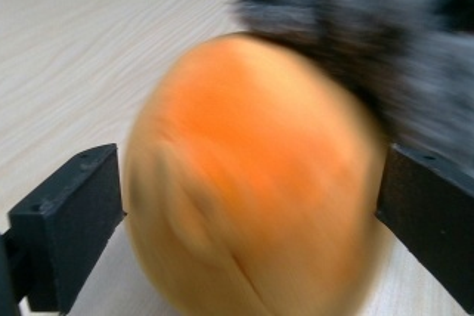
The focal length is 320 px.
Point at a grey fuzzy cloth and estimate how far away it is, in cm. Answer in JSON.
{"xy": [346, 9], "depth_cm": 10.7}
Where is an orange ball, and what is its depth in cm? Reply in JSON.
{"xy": [257, 142], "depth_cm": 9.8}
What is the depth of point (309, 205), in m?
0.104
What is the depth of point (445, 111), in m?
0.114
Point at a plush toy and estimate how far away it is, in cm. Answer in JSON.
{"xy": [276, 111], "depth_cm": 10.3}
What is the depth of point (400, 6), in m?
0.103
